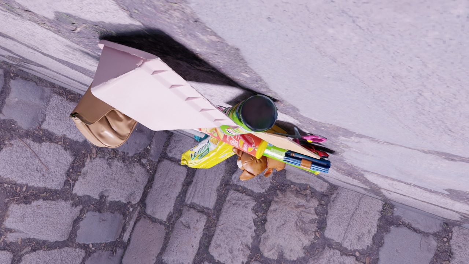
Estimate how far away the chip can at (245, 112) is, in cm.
71.4
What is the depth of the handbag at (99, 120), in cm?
84.5
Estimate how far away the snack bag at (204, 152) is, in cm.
127.7
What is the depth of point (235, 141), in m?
0.990
